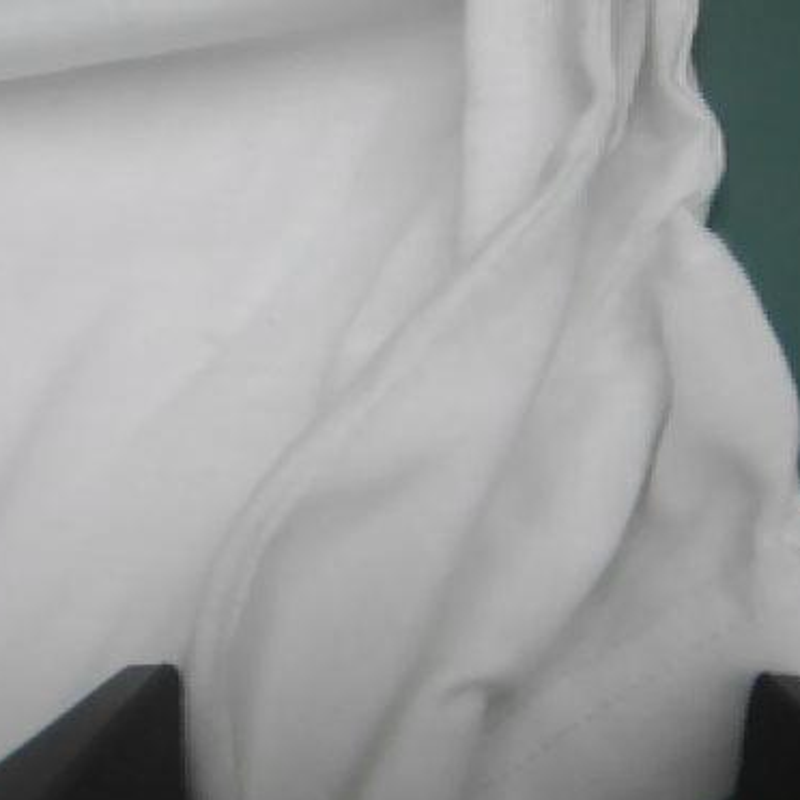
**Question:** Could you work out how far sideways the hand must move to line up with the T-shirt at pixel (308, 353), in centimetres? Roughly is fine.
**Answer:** 2 centimetres left.

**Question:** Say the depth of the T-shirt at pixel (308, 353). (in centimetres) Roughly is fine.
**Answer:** 15 centimetres.

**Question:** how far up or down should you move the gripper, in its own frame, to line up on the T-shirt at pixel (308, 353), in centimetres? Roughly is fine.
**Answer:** 3 centimetres up.

